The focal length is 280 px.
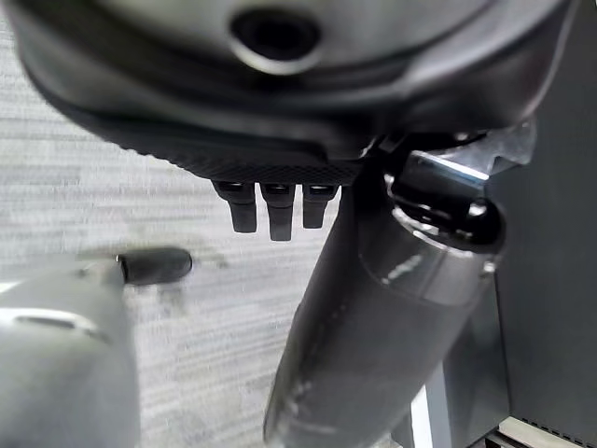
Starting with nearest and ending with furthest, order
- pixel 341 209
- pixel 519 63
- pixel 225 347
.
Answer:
1. pixel 519 63
2. pixel 341 209
3. pixel 225 347

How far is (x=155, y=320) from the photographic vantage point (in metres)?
0.55

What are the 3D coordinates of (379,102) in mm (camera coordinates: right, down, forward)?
(12, -24, 51)

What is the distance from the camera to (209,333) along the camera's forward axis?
0.59 metres

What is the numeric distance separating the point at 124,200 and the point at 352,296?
1.971ft

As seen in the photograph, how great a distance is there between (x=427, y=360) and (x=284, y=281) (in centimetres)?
60.7

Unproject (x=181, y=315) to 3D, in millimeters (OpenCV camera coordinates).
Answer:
(-262, 162, 568)

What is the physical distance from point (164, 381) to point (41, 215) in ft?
1.22

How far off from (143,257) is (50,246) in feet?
0.49

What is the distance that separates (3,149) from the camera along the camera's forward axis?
469 mm

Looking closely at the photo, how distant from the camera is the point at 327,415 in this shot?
77 millimetres

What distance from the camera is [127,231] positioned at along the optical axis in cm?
53.6

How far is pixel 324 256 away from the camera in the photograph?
7.6 cm

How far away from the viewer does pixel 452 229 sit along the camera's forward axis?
0.195 ft

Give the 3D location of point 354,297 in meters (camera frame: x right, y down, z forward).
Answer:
(0.010, 0.014, 0.064)

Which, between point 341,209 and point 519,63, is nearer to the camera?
point 519,63

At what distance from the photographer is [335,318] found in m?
0.07

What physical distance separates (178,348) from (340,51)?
0.64 metres

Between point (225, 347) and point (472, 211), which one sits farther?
point (225, 347)

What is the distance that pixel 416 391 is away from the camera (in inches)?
2.81

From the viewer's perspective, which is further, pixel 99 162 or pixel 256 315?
pixel 256 315

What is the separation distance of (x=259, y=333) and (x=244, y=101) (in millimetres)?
639

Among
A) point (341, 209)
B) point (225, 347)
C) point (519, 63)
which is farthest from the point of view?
point (225, 347)
